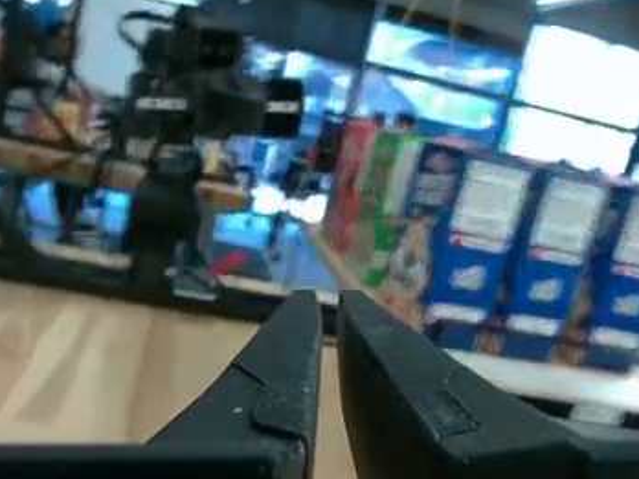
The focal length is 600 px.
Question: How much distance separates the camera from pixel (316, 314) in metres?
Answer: About 0.09 m

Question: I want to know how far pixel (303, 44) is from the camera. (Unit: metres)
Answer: About 4.56 m

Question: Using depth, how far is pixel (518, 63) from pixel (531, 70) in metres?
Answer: About 0.12 m

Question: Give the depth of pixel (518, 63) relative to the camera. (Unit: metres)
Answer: About 4.72 m

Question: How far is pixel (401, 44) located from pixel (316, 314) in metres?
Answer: About 4.82 m

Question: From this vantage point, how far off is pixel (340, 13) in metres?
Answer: About 4.54 m

